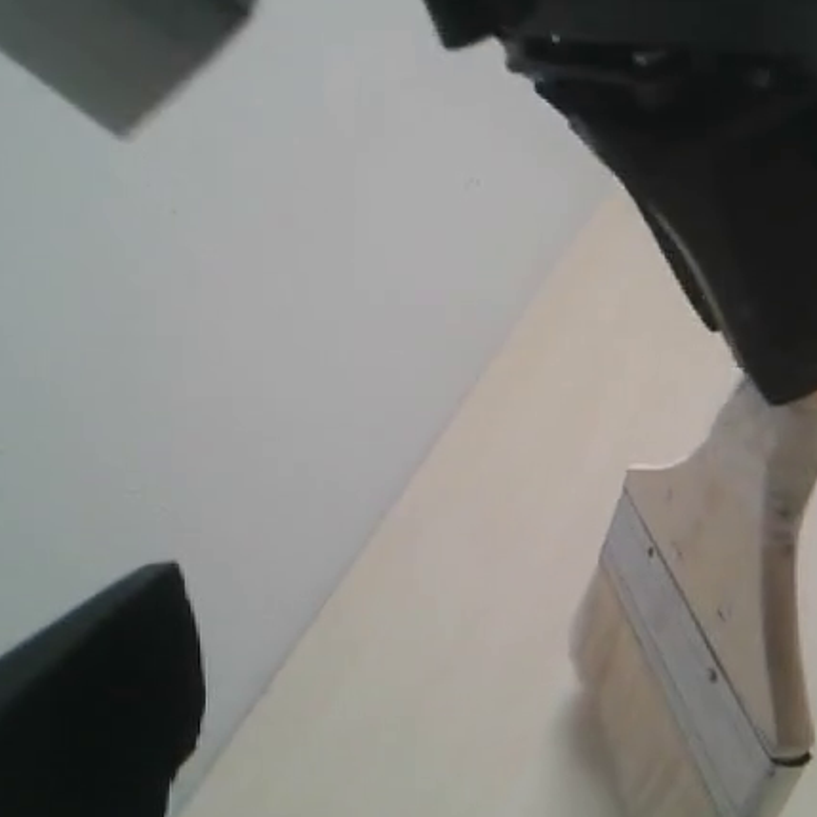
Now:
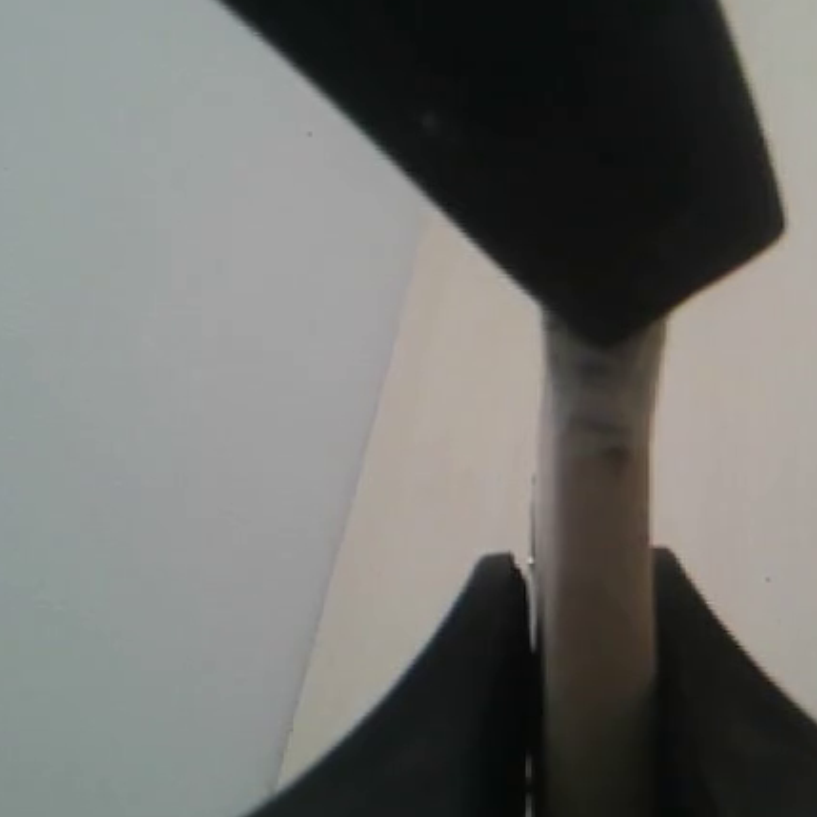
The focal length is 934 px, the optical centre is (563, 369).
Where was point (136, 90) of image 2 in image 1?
[351, 93]
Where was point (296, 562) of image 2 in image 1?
[322, 543]
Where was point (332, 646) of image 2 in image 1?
[328, 629]
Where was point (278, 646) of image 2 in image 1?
[282, 610]
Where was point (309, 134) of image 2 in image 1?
[469, 183]
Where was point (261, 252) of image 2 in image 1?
[395, 265]
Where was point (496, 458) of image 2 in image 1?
[545, 519]
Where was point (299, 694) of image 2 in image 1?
[281, 661]
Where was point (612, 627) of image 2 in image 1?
moved
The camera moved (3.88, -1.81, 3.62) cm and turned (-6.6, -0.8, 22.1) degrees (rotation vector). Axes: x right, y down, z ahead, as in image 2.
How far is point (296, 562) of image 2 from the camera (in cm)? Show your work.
Same point in image 1: (322, 543)
Lens distortion: small
Without the rotation = (322, 543) rotated by (6.6, 0.8, -22.1) degrees = (401, 509)
Disparity in x = 401 - 296 = 105 px
Pixels from centre = 401 - 563 = -162 px
Depth = (focal length × move right - pixels from centre × move ahead) / disparity = (934 × 3.88 - (-162) × 3.62) / 105 = (3623.92 - (-586.44)) / 105 = 4210.36 / 105 = 40.1 cm
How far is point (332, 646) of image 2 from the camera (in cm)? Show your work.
Same point in image 1: (328, 629)
Lens distortion: small
Without the rotation = (328, 629) rotated by (6.6, 0.8, -22.1) degrees = (439, 582)
Disparity in x = 439 - 332 = 107 px
Pixels from centre = 439 - 563 = -124 px
Depth = (focal length × move right - pixels from centre × move ahead) / disparity = (934 × 3.88 - (-124) × 3.62) / 107 = (3623.92 - (-448.88)) / 107 = 4072.8 / 107 = 38.1 cm
